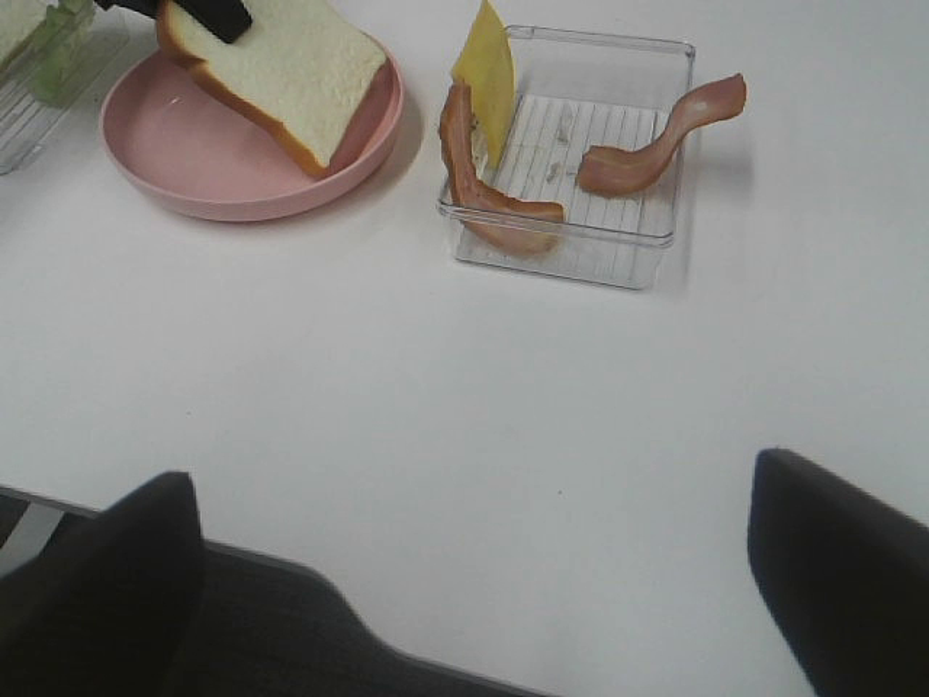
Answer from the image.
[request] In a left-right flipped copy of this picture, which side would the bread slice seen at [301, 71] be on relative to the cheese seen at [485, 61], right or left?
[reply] Right.
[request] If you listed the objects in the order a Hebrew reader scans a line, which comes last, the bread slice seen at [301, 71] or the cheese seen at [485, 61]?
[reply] The bread slice.
